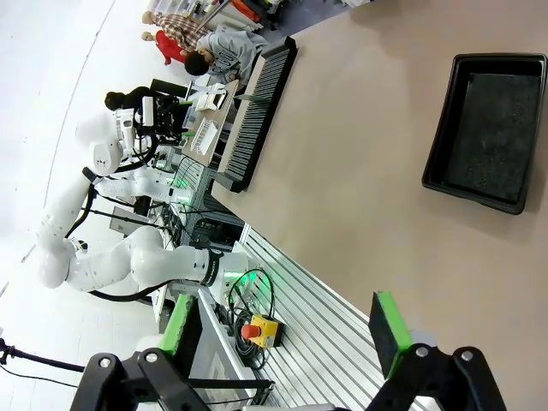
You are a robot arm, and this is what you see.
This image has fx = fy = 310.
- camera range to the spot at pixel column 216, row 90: 2.114 m
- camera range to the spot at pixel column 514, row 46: 0.266 m
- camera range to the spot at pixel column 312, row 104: 0.672 m
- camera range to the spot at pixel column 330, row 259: 0.501 m
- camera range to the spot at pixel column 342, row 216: 0.502 m
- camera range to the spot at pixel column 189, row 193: 2.068 m
